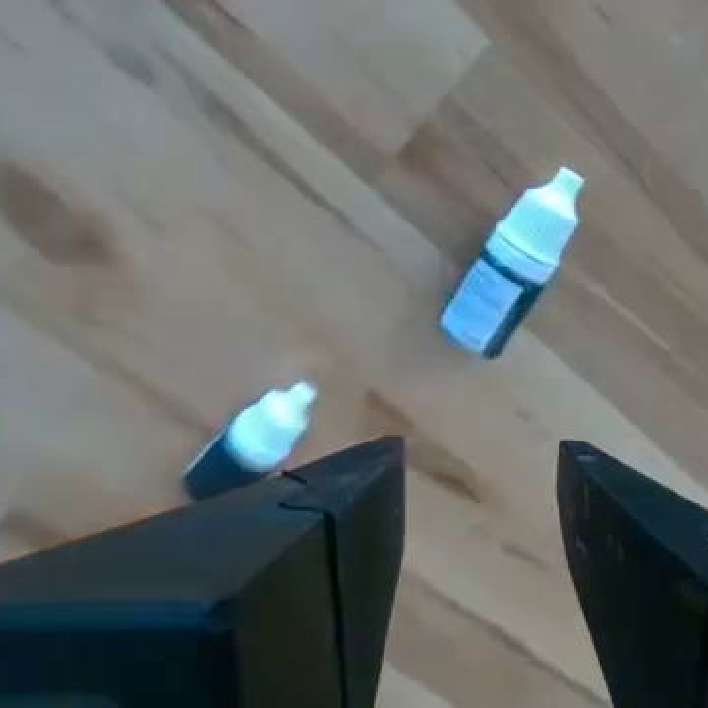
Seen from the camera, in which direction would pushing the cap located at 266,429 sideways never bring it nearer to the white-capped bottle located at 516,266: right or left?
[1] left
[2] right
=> 1
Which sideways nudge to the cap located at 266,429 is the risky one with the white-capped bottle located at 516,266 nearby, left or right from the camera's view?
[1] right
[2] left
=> 1
